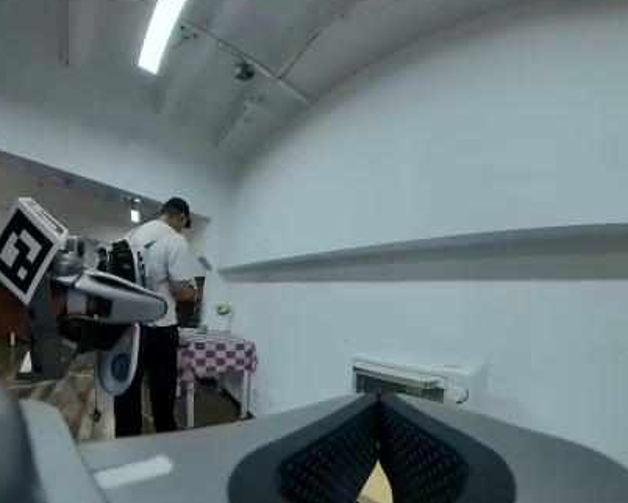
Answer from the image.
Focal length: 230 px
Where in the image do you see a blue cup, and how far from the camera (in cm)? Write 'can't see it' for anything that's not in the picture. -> can't see it
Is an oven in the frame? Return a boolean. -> True
